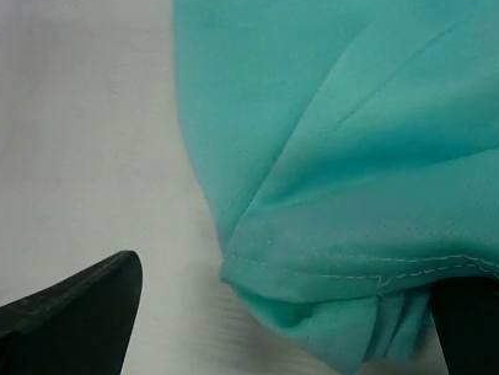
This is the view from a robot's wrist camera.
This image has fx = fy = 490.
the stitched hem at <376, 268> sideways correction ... right 0.03 meters
